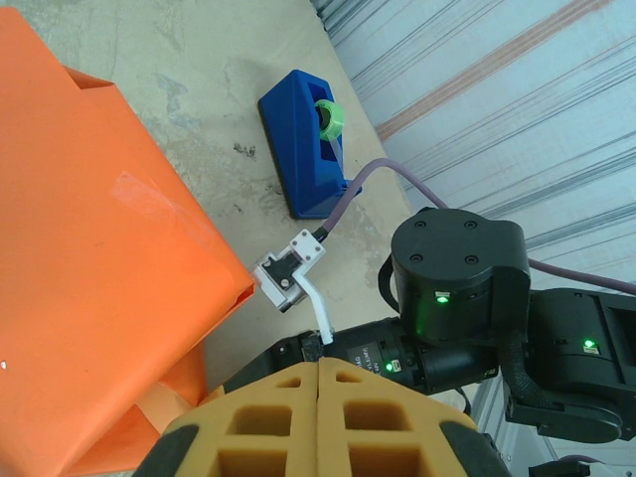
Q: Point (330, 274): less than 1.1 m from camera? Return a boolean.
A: true
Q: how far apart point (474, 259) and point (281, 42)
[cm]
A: Around 47.4 cm.
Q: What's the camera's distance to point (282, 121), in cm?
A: Its depth is about 42.9 cm.
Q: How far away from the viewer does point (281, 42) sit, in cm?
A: Close to 54.9 cm.
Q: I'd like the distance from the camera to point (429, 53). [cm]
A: The depth is 66.6 cm.
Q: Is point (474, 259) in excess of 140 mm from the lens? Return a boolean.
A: true
